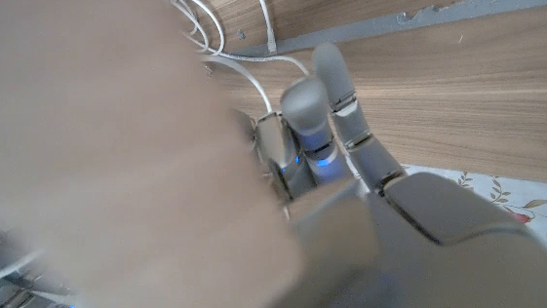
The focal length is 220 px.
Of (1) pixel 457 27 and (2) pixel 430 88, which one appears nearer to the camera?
(1) pixel 457 27

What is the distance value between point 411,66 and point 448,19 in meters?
0.06

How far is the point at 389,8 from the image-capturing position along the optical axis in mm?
224

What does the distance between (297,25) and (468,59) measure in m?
0.20

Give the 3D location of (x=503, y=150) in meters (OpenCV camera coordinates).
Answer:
(0.324, -0.004, 0.291)

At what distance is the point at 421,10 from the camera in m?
0.21

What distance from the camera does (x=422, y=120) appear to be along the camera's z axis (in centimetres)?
31.3

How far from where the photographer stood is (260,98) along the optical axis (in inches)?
18.01

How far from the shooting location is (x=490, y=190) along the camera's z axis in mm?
326

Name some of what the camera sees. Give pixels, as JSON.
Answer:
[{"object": "blurred bar", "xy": [122, 169]}]

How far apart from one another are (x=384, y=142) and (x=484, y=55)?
0.624 ft

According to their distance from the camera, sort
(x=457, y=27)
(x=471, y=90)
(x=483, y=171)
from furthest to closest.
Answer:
1. (x=483, y=171)
2. (x=471, y=90)
3. (x=457, y=27)

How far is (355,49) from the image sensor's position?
0.28 metres

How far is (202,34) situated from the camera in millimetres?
382

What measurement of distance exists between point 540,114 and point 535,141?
48 mm

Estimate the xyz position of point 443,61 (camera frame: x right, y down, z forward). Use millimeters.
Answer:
(194, -97, 240)

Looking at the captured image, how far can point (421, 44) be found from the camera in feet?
0.78

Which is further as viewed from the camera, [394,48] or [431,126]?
[431,126]
